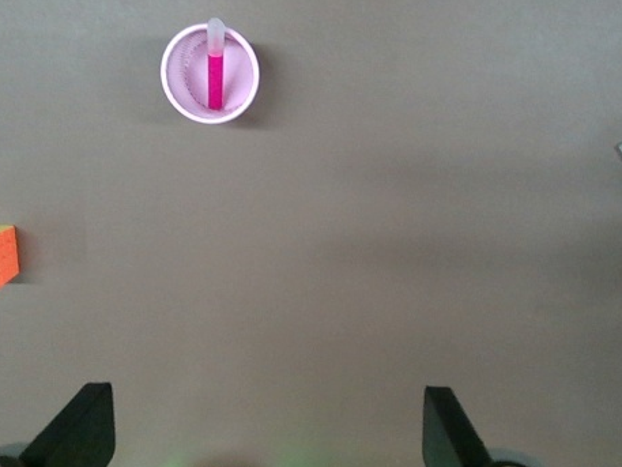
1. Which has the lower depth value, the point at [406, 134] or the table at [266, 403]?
the point at [406, 134]
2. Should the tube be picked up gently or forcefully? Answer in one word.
gently
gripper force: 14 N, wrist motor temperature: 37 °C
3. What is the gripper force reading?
14 N
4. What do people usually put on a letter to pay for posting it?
a postage stamp
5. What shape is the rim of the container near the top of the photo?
a circle
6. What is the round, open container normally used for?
holding drinks or small items
